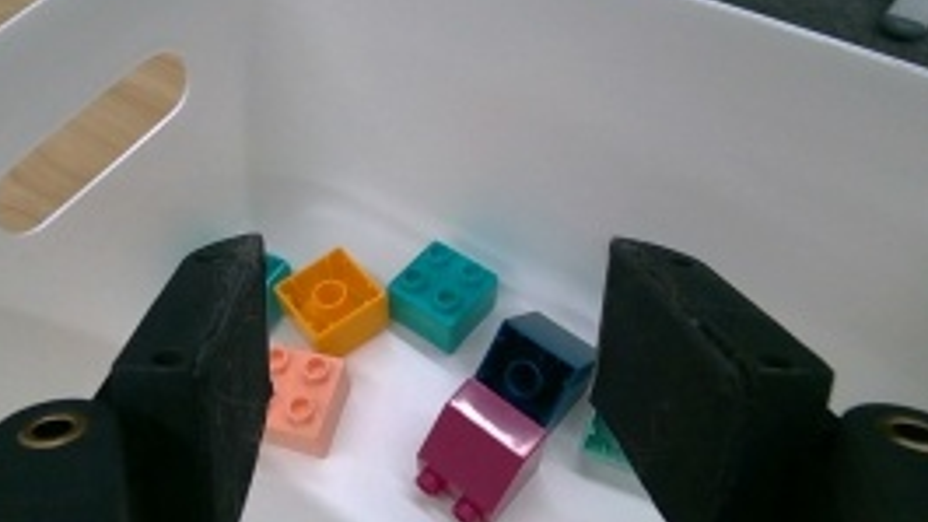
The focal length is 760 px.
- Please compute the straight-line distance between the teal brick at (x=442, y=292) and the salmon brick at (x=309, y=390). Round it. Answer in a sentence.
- Between the teal brick at (x=442, y=292) and the salmon brick at (x=309, y=390), the distance is 6 cm.
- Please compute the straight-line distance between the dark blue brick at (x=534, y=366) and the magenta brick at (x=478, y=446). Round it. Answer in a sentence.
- Between the dark blue brick at (x=534, y=366) and the magenta brick at (x=478, y=446), the distance is 4 cm.
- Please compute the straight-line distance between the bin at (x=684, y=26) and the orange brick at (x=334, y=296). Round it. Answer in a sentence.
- Between the bin at (x=684, y=26) and the orange brick at (x=334, y=296), the distance is 16 cm.
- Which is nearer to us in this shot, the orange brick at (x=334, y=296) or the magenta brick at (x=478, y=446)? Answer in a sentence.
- In the depth comparison of the orange brick at (x=334, y=296) and the magenta brick at (x=478, y=446), the closer one is the magenta brick.
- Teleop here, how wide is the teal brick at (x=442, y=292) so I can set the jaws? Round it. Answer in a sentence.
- The real width of the teal brick at (x=442, y=292) is roughly 4 cm.
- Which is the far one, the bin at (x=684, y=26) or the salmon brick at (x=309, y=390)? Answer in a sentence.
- From the camera's viewpoint, the farther of the bin at (x=684, y=26) and the salmon brick at (x=309, y=390) is the salmon brick.
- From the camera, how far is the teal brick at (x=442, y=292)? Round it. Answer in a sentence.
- The scene depth at the teal brick at (x=442, y=292) is 29 cm.
